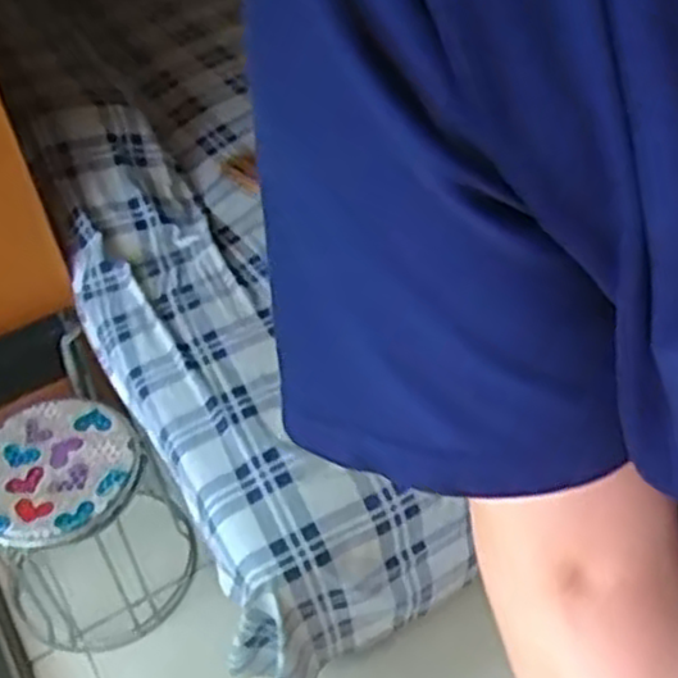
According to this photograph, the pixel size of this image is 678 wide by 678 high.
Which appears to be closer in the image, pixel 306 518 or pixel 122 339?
pixel 306 518

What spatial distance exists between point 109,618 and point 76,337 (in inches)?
17.30

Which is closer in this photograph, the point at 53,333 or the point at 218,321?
the point at 218,321

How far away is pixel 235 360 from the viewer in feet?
3.976

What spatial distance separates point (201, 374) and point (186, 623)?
0.490m

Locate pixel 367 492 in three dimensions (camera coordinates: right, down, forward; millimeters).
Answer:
(32, 173, 1057)

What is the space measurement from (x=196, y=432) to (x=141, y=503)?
0.395 metres

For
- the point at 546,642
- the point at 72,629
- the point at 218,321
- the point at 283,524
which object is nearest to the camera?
the point at 546,642

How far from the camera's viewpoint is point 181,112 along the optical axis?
68.04 inches

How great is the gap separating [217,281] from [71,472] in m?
0.335

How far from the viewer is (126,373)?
128.3 centimetres

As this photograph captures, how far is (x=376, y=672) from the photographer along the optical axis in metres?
1.391

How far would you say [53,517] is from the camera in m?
1.276

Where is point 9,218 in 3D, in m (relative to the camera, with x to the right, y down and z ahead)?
(-0.532, -0.195, 1.546)

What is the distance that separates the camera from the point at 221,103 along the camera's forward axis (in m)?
1.724

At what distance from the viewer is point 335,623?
3.779 feet

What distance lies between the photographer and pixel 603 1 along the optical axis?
189mm

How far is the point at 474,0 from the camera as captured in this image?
0.633 ft

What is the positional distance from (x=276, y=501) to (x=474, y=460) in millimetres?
784

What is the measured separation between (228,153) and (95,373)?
428 millimetres

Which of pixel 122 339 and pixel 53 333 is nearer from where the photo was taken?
pixel 122 339

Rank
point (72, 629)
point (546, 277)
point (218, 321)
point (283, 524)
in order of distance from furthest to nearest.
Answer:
point (72, 629) → point (218, 321) → point (283, 524) → point (546, 277)

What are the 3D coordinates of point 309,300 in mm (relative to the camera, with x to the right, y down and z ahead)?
(-9, -11, 281)
